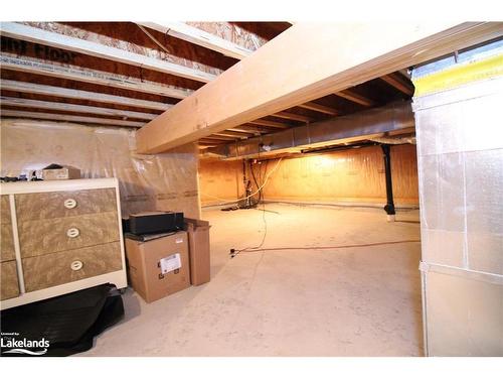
nearer the camera, the floor joist near (69,118) or the cardboard box with label near (159,265): the cardboard box with label
the floor joist near (69,118) aperture needed: 0.06 m
